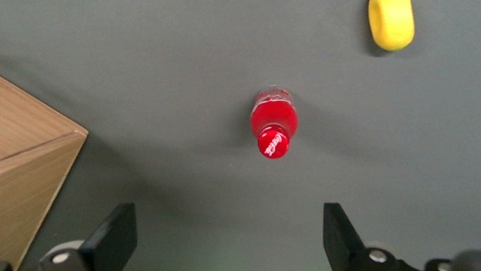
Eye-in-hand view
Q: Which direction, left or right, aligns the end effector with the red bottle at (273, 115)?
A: Looks like right.
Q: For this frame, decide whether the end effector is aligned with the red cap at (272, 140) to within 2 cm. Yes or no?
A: No.
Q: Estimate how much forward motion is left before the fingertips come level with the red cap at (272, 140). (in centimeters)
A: Close to 11.5 cm.
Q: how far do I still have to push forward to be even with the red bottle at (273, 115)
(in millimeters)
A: 162 mm ahead.
